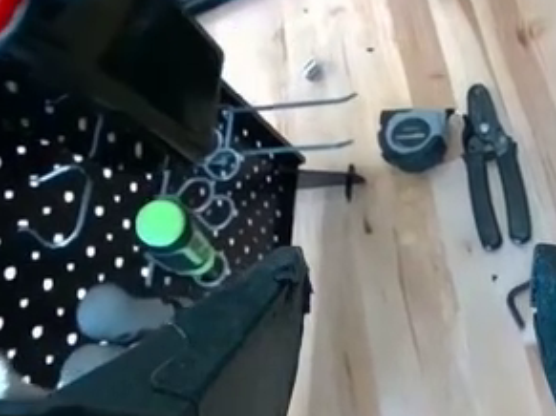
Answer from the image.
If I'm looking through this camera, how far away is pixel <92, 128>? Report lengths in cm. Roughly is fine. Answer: Approx. 40 cm
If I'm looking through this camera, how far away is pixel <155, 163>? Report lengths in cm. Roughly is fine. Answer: Approx. 45 cm
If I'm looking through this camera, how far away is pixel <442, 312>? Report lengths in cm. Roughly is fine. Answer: Approx. 53 cm
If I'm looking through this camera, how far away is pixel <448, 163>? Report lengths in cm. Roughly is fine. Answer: Approx. 57 cm
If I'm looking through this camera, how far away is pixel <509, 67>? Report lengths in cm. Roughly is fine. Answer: Approx. 57 cm
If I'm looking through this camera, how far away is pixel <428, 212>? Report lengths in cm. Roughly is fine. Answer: Approx. 57 cm
